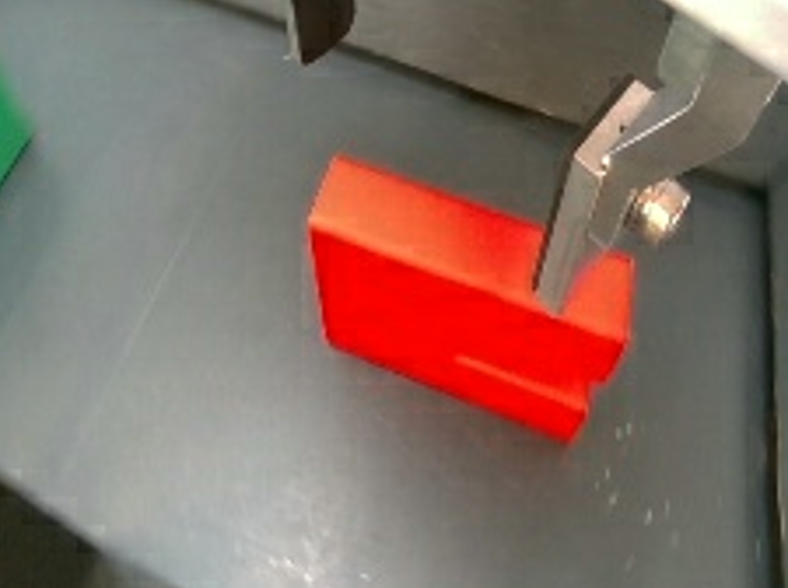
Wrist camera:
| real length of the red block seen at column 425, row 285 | 10 cm |
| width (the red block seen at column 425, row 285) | 6 cm |
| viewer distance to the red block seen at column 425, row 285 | 17 cm |
